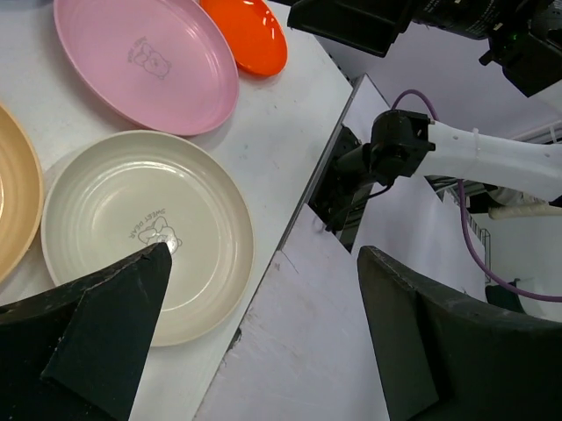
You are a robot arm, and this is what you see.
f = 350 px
The point at (129, 146) is how far from the camera? [centimetres] 33.4
For this photo, is the point at (185, 344) or the point at (466, 275) closer to the camera? point at (185, 344)
What's the z-distance of the point at (364, 243) from the camera? [centimetres] 57.0
is the point at (506, 49) nearer to camera compared to the point at (526, 158) yes
